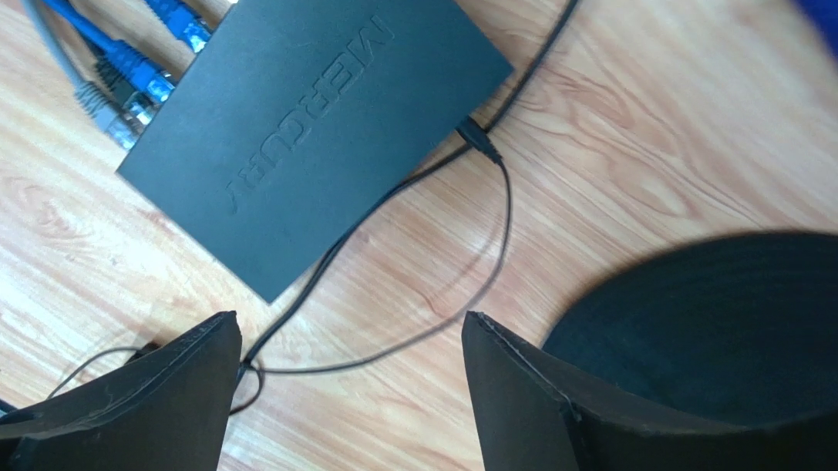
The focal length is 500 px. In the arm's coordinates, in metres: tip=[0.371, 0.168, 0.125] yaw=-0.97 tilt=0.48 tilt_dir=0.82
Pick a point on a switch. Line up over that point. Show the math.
Switch: pixel (316, 128)
Going straight down, the gripper lands at: (377, 211)
Error right in the picture ≈ -0.025 m
Error up in the picture ≈ 0.044 m
Picture right, in the arm's axes = (cos(yaw), sin(yaw)) = (cos(-0.97), sin(-0.97)) = (0.565, -0.825)
Picture up, in the arm's axes = (-sin(yaw), cos(yaw)) = (0.825, 0.565)
Move = error right × picture right + error up × picture up = -0.025 × (0.565, -0.825) + 0.044 × (0.825, 0.565) = (0.022, 0.045) m
New position = tip + move = (0.371, 0.168) + (0.022, 0.045) = (0.393, 0.213) m
Length of the move = √(0.022² + 0.045²) = 0.050 m
Lined up before moving (within 0.02 m)? 0.050 ≥ 0.02, so no
